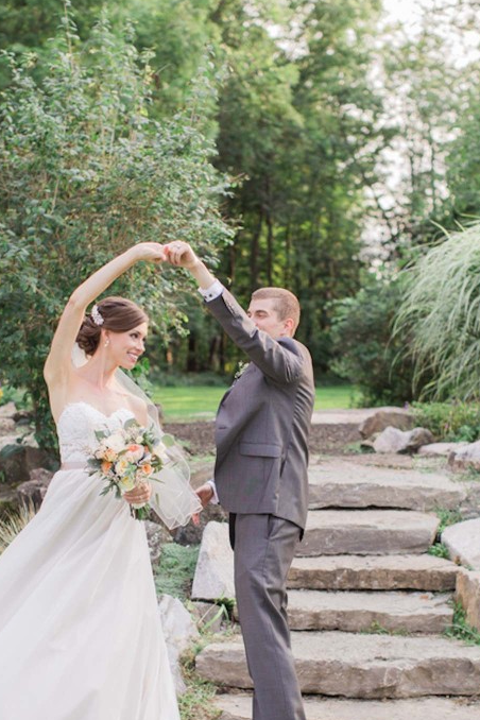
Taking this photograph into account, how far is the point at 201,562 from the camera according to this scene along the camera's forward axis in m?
5.95

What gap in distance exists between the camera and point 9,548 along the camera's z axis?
410 cm

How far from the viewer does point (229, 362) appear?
31.0 m

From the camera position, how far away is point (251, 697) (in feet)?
16.6

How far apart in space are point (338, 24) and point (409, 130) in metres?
3.42

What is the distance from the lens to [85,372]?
174 inches

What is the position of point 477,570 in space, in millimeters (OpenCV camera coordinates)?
(1315, 1167, 5776)

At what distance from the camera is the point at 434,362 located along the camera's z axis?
985cm

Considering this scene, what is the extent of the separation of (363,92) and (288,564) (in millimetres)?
25687

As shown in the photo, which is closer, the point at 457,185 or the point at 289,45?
the point at 457,185

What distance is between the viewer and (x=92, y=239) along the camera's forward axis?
7129mm

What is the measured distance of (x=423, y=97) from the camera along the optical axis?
28.9m

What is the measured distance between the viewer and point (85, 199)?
23.2ft

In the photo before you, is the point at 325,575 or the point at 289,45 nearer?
the point at 325,575

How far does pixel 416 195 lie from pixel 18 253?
22.7 meters

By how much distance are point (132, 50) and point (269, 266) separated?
73.8ft

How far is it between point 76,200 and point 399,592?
332cm

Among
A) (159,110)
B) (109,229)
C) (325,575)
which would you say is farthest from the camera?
(159,110)

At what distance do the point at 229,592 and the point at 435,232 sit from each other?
1728 cm

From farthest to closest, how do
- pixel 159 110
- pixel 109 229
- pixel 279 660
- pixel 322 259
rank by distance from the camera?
pixel 322 259 → pixel 159 110 → pixel 109 229 → pixel 279 660

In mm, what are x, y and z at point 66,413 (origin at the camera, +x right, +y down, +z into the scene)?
(-698, 216, 4237)

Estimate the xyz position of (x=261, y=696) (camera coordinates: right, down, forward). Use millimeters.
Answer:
(84, 1298, 4007)

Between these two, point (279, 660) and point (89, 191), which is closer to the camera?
point (279, 660)
